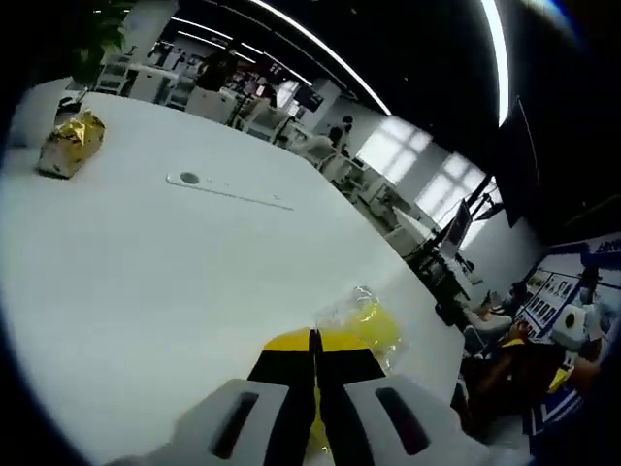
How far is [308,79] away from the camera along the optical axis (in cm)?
530.1

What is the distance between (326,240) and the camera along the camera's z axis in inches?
18.42

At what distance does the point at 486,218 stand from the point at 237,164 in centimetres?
179.1

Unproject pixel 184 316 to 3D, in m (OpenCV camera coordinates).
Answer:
(-0.124, 0.079, 0.156)

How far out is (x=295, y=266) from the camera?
324 millimetres

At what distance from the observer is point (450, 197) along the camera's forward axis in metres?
3.91

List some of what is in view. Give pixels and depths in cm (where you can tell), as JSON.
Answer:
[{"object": "gold foil packet", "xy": [70, 143]}, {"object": "wrapped yellow block", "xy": [364, 325], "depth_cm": 24.9}]

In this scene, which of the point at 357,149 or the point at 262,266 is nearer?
the point at 262,266

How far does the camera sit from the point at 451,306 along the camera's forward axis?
1.832 ft

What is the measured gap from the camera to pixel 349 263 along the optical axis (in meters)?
0.45

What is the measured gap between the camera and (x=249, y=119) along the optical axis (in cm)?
221.7

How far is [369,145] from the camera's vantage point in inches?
206.53

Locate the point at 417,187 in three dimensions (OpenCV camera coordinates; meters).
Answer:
(2.464, -1.088, 4.399)

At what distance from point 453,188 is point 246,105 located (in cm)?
446.3

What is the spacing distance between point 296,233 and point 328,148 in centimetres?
263.5

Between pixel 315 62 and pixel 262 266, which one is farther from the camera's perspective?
pixel 315 62

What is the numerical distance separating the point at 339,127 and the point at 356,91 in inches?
147.56

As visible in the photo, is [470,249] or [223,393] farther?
[470,249]
